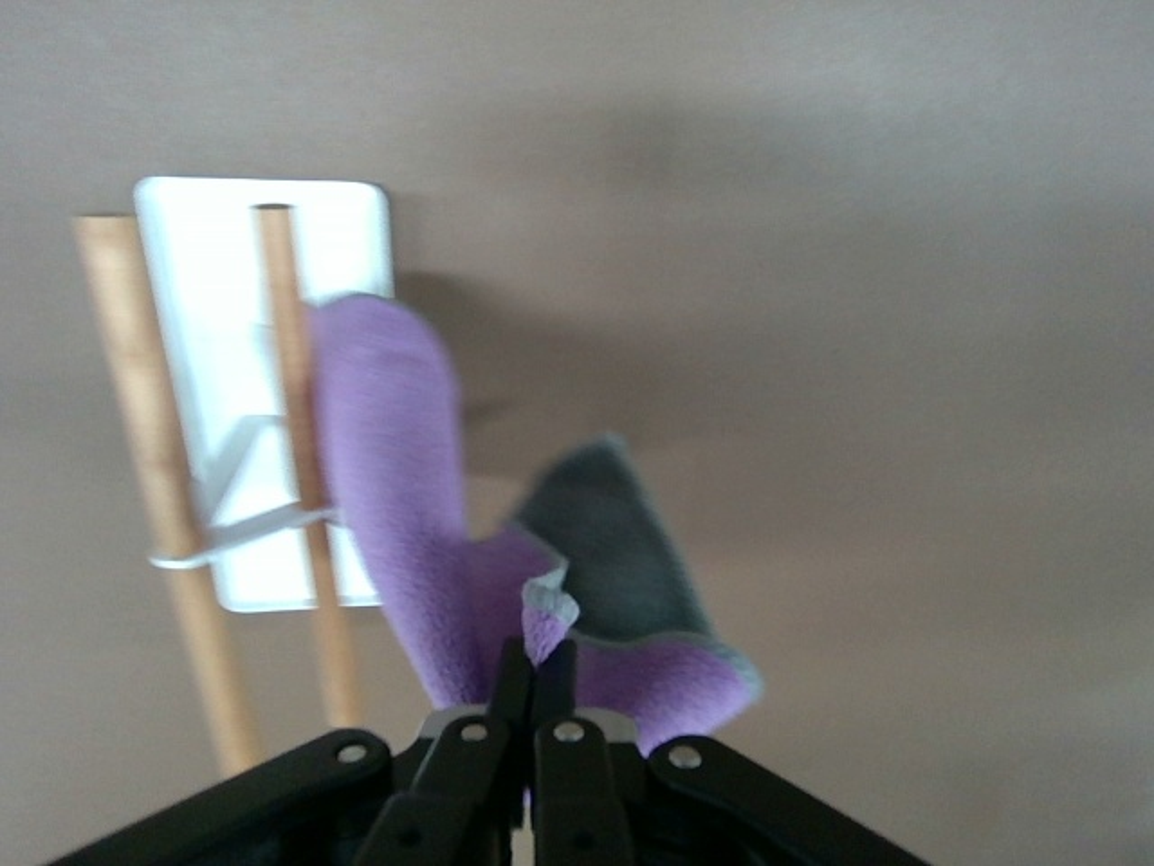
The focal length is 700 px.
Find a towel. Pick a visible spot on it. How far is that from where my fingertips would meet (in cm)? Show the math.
Where the fingertips would meet: at (538, 705), depth ≈ 16.4 cm
Towel: at (583, 563), depth ≈ 19.9 cm
Ahead = object depth - fingertip depth = 19.9 - 16.4 = 3.5 cm
Right of the fingertips ≈ 1.1 cm
Down from the fingertips ≈ -2.7 cm
Total distance = √(ahead² + right² + down²) = √(3.5² + 1.1² + (-2.7)²) = 4.6 cm
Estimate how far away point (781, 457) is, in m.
0.43
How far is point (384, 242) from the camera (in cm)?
34.1
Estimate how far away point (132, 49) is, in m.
0.29
